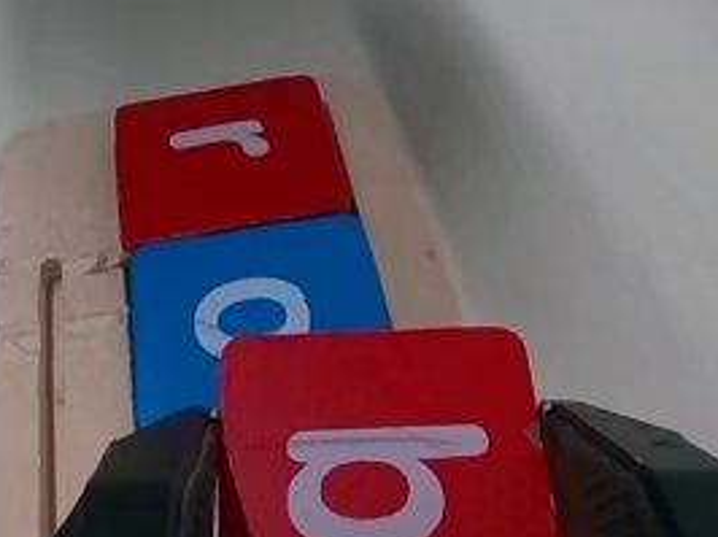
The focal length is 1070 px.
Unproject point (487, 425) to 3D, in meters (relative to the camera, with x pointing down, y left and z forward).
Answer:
(0.015, -0.012, 0.101)

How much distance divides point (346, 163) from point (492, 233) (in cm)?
2.4

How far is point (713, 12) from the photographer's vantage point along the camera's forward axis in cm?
19.2

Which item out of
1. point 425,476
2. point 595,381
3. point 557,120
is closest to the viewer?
point 425,476

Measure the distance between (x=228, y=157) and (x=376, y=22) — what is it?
54mm

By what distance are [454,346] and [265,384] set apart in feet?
0.062

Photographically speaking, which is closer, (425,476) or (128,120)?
(425,476)

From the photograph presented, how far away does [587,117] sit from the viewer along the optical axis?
17.5 cm

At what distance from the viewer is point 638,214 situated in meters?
0.161

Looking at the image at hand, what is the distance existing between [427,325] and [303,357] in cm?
3.5

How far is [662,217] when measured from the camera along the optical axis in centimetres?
16.0

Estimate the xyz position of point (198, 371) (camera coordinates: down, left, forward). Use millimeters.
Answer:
(13, 19, 128)

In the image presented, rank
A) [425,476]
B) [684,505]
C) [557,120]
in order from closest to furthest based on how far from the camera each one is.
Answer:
[684,505] → [425,476] → [557,120]

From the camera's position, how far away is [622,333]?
14.6cm

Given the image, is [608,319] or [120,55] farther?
[120,55]

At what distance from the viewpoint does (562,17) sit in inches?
7.61

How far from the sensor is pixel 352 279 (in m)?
0.137

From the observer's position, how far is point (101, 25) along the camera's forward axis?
7.74 inches

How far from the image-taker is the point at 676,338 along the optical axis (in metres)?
0.145

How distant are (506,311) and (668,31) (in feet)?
0.229

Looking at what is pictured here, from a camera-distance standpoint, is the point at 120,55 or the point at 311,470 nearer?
the point at 311,470

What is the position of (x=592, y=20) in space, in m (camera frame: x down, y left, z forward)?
(-0.043, -0.040, 0.192)

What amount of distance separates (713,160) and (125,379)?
95 millimetres
